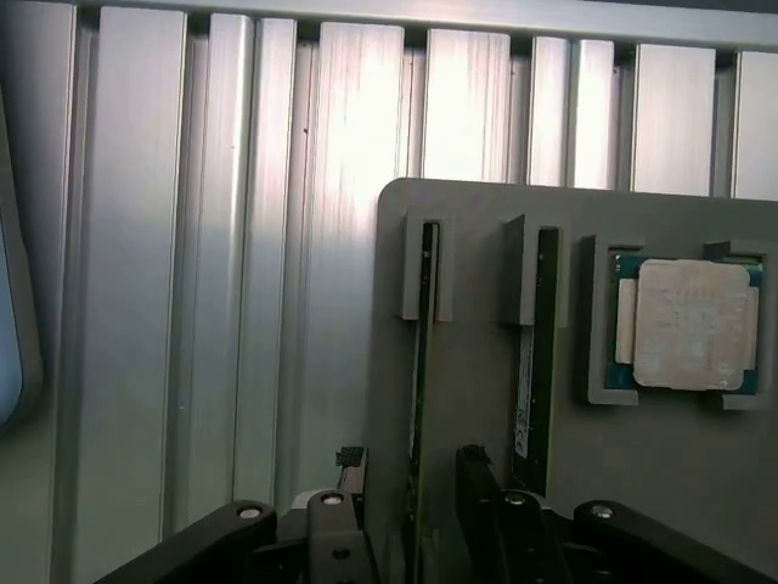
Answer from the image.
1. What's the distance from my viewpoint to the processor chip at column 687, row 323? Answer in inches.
Its depth is about 6.2 in.
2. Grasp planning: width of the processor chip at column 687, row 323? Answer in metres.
It measures about 0.048 m.
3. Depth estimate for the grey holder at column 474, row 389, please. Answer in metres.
It's 0.169 m away.
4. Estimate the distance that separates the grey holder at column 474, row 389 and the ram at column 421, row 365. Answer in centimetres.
Around 2.6 cm, point to point.
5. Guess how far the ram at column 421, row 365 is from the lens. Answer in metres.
0.156 m, roughly.
